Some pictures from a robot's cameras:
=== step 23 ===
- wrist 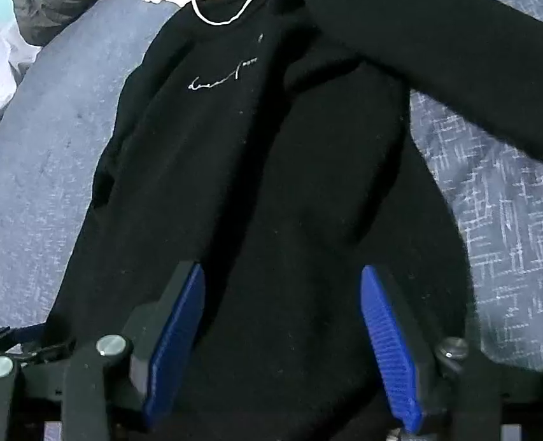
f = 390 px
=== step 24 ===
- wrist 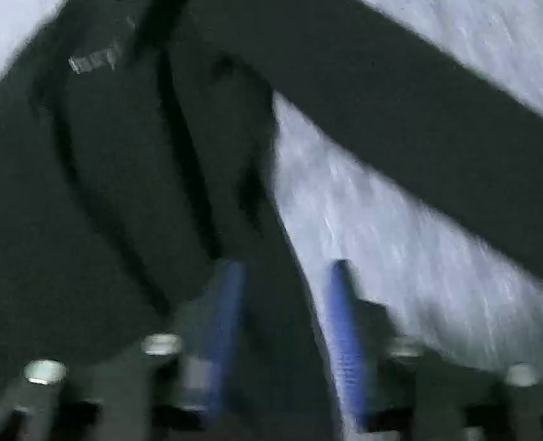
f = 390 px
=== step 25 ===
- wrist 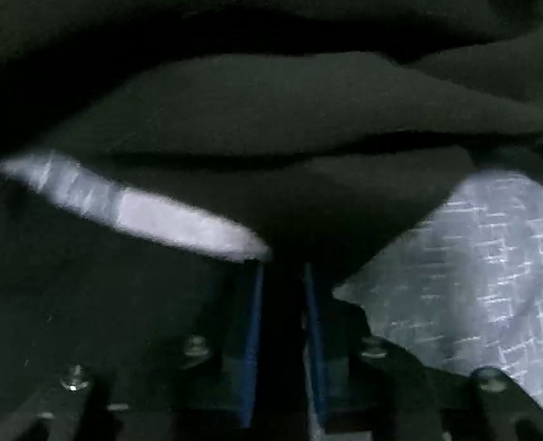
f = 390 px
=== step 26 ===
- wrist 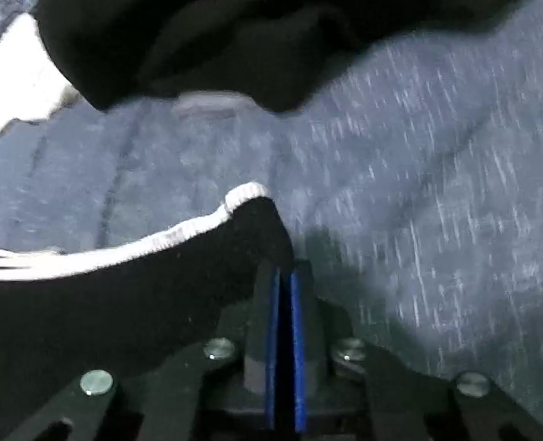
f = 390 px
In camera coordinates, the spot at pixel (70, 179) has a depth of 26.2 cm.
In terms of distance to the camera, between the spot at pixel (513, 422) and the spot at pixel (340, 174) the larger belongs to the spot at pixel (340, 174).
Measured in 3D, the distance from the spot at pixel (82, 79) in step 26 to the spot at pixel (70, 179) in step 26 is 7.6 cm.
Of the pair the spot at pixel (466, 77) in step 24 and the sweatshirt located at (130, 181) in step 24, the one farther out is the sweatshirt located at (130, 181) in step 24.
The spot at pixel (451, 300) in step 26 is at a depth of 14.9 cm.
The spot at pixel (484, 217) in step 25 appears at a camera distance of 15.5 cm.
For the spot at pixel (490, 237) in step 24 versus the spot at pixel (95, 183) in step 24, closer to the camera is the spot at pixel (490, 237) in step 24.
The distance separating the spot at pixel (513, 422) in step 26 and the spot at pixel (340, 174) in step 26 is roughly 15.2 cm.
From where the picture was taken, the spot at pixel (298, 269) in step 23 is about 26.1 cm away.
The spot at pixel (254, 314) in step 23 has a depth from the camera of 26.2 cm.
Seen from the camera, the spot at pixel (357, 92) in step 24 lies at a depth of 24.1 cm.
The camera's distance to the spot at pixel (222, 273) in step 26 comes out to 15.7 cm.
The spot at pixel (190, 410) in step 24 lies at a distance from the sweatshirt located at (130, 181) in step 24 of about 25.5 cm.
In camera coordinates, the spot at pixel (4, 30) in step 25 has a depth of 7.5 cm.
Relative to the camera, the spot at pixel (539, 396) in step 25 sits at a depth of 13.0 cm.
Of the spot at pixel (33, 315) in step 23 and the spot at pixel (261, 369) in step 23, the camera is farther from the spot at pixel (33, 315) in step 23.
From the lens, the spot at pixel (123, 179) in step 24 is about 29.9 cm away.
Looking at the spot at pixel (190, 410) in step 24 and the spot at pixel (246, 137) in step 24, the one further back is the spot at pixel (246, 137) in step 24.
